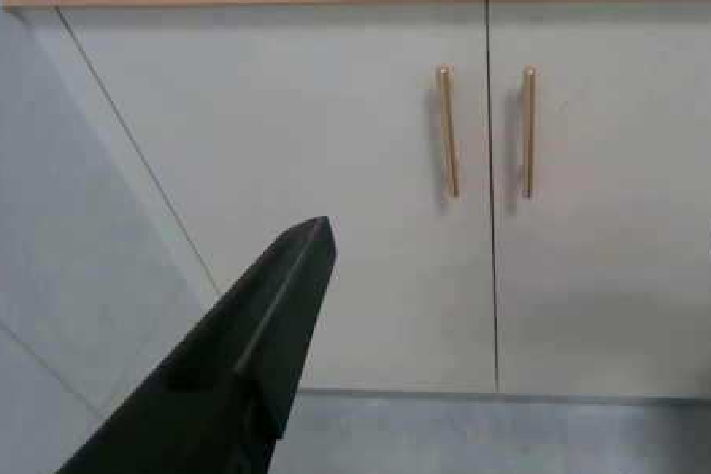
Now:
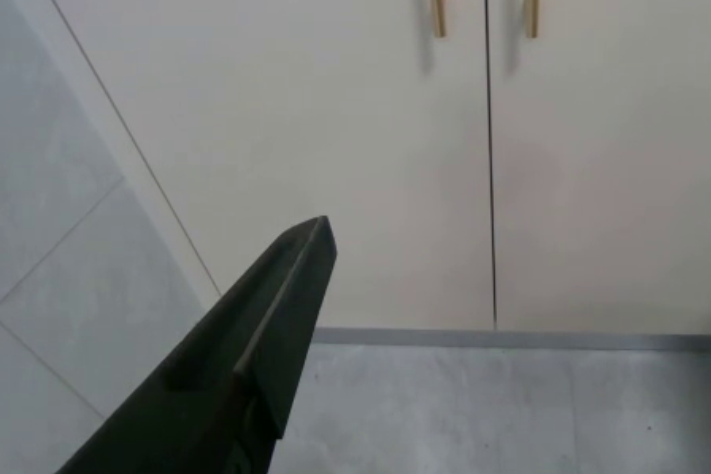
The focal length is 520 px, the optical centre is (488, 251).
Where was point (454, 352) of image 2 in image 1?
[461, 406]
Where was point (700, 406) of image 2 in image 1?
[677, 458]
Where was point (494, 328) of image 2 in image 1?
[496, 391]
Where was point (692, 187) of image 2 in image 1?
[663, 292]
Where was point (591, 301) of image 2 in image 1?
[580, 373]
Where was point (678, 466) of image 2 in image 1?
out of view
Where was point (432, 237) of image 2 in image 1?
[444, 326]
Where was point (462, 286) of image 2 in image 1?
[469, 361]
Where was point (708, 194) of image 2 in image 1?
[676, 297]
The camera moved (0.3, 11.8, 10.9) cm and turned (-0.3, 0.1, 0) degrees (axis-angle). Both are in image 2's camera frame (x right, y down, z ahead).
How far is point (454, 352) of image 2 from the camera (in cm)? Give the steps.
In image 1: (461, 406)
Lens distortion: small
Corrected for the turn = (461, 406) rotated by (0.3, -0.1, 0) degrees = (460, 403)
Disparity in y = 403 - 352 = 51 px
Pixels from centre = 403 - 251 = 152 px
Depth = (focal length * move down - pixels from centre * move ahead) / disparity = (520 * 11.8 - 152 * 10.9) / 51 = (6136 - 1656.8) / 51 = 4479.2 / 51 = 87.8 cm
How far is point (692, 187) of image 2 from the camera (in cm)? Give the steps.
In image 1: (663, 292)
Lens distortion: small
Corrected for the turn = (663, 292) rotated by (0.3, -0.1, 0) degrees = (662, 289)
Disparity in y = 289 - 187 = 102 px
Pixels from centre = 289 - 251 = 38 px
Depth = (focal length * move down - pixels from centre * move ahead) / disparity = (520 * 11.8 - 38 * 10.9) / 102 = (6136 - 414.2) / 102 = 5721.8 / 102 = 56.1 cm
